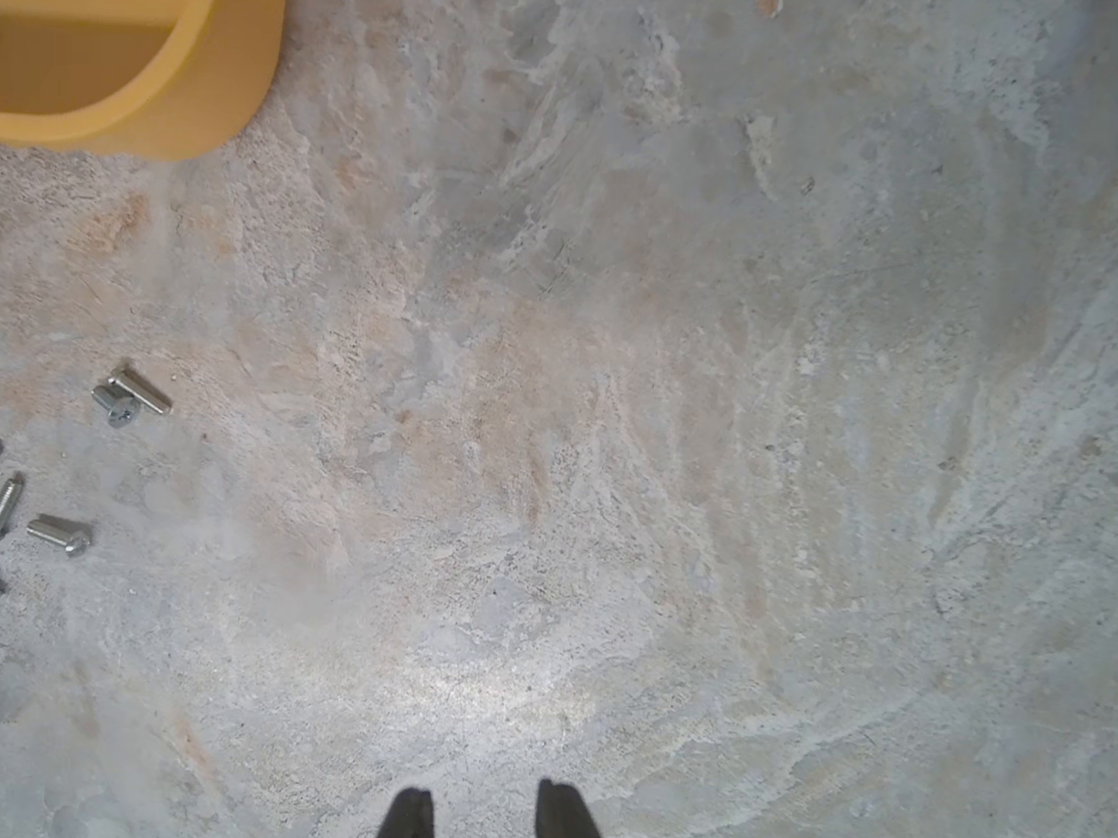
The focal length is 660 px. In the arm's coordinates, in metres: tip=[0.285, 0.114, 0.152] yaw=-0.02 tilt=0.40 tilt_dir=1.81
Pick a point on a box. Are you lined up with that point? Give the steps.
Box: at (221, 19)
Spot straight below the gripper: (532, 558)
Gap right in the picture ≈ -0.076 m
Gap up in the picture ≈ 0.143 m
Picture right, in the arm's axes = (cos(yaw), sin(yaw)) = (cos(-0.02), sin(-0.02)) = (1.000, -0.020)
Picture up, in the arm's axes = (-sin(yaw), cos(yaw)) = (0.020, 1.000)
Move = gap right × picture right + gap up × picture up = -0.076 × (1.000, -0.020) + 0.143 × (0.020, 1.000) = (-0.073, 0.145) m
New position = tip + move = (0.285, 0.114) + (-0.073, 0.145) = (0.212, 0.259) m
Length of the move = √((-0.073)² + 0.145²) = 0.162 m
Lined up (within 0.02 m)? 0.162 ≥ 0.02, so no
